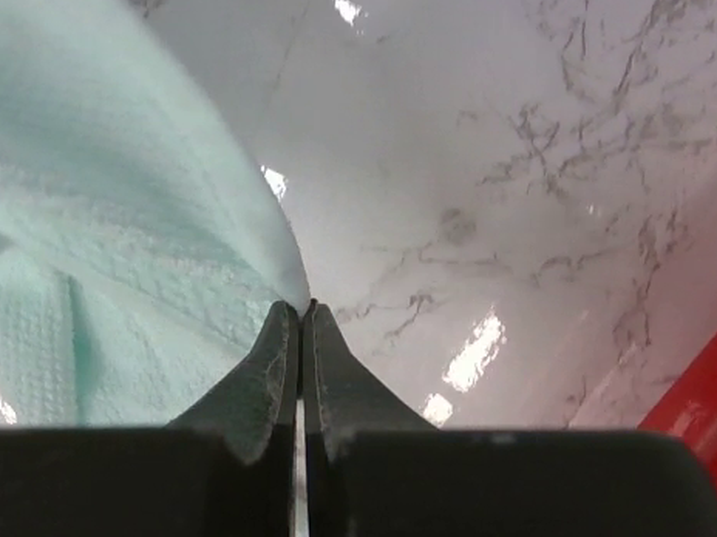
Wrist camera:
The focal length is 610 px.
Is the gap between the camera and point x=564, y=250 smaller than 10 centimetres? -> no
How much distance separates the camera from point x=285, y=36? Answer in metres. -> 0.204
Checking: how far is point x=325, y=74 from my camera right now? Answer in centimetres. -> 20.4
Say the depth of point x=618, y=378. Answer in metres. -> 0.210
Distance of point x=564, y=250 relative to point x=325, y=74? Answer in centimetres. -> 9.9
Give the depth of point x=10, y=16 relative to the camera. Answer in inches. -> 5.3
